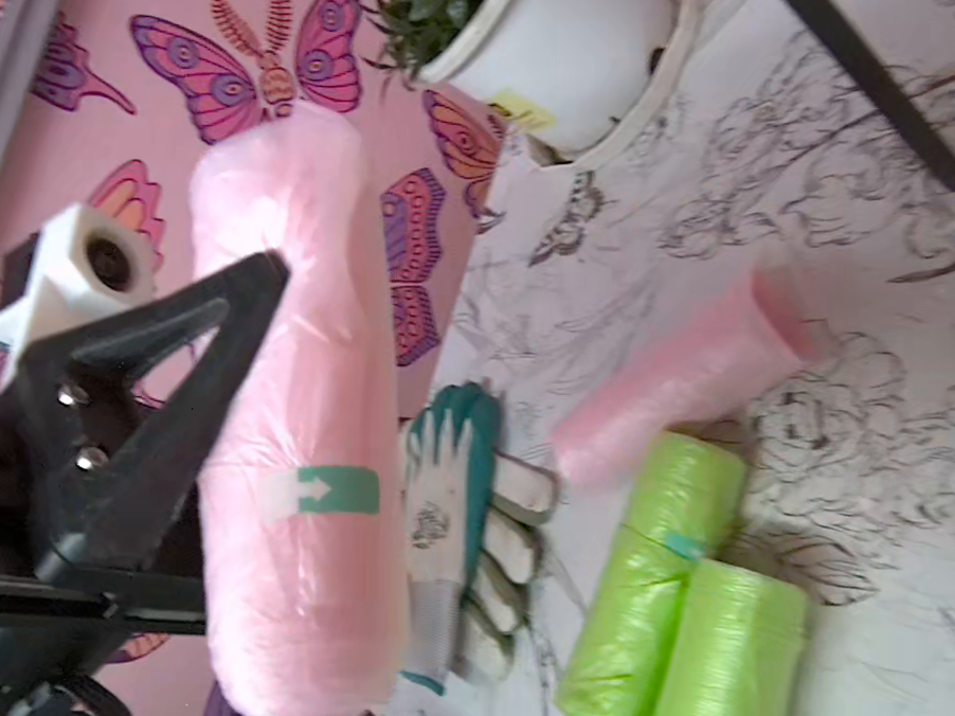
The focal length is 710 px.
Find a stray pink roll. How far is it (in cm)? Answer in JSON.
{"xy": [681, 393], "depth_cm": 36.4}
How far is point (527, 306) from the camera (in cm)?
56.9
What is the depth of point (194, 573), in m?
0.200
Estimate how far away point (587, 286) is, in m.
0.514
